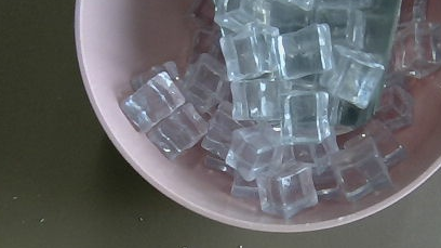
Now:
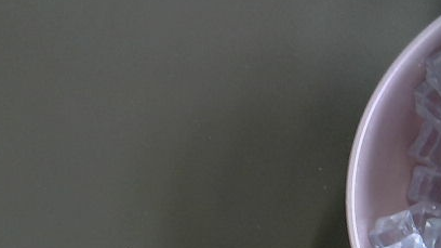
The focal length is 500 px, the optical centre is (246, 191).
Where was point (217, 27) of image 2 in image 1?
out of view
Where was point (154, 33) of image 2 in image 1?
out of view
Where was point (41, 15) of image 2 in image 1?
out of view
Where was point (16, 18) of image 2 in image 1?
out of view
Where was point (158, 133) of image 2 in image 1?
out of view
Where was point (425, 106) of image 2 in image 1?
out of view
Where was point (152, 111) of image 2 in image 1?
out of view
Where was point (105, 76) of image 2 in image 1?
out of view
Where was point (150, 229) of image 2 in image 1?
out of view
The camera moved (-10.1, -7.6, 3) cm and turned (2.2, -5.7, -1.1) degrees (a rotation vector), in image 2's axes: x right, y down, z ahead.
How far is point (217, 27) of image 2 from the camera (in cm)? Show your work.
Match in image 1: out of view, so can't triangulate
Estimated depth ≈ 33.9 cm
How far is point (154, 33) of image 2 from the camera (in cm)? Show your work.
Match in image 1: out of view, so can't triangulate
Estimated depth ≈ 34.5 cm
